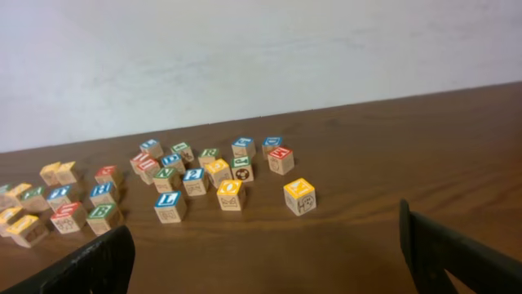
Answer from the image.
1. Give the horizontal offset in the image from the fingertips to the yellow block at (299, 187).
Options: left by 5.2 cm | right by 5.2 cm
right by 5.2 cm
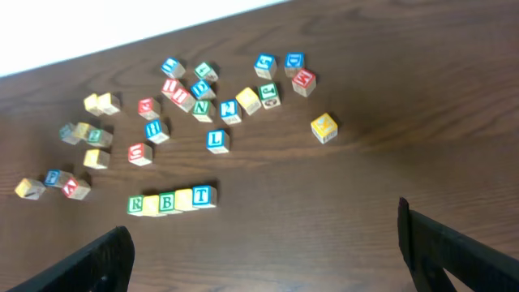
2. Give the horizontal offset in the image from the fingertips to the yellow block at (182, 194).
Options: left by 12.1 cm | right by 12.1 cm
left by 12.1 cm
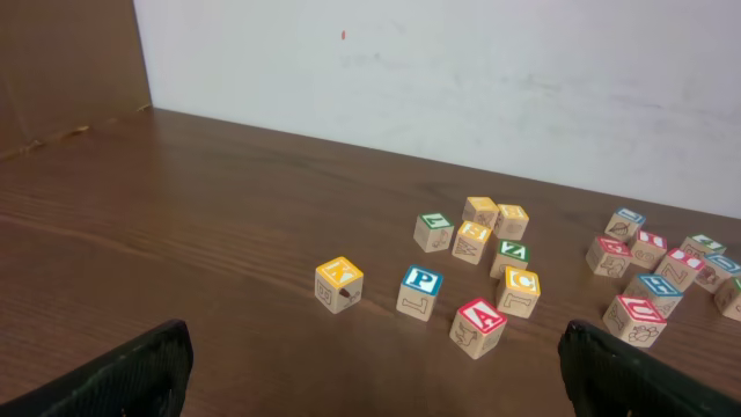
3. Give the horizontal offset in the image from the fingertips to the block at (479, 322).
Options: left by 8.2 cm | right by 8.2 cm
right by 8.2 cm
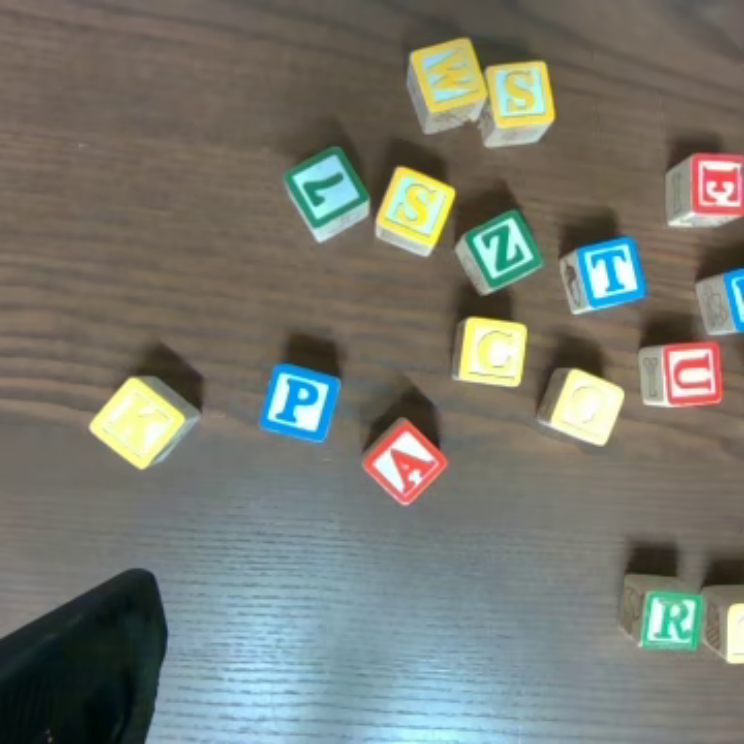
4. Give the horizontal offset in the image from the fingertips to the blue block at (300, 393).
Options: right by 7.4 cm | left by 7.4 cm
left by 7.4 cm
